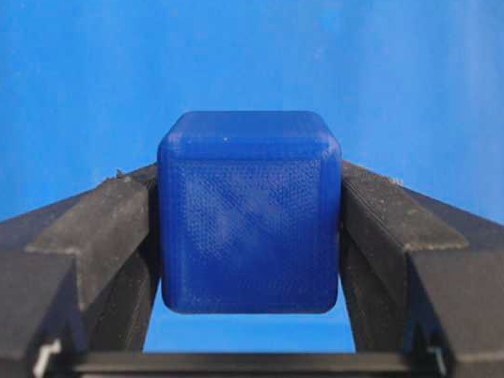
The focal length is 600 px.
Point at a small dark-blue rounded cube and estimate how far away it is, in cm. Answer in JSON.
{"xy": [248, 213], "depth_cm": 12.8}
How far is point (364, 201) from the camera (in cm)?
11.9
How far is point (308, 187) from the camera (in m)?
0.127
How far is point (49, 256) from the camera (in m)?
0.094
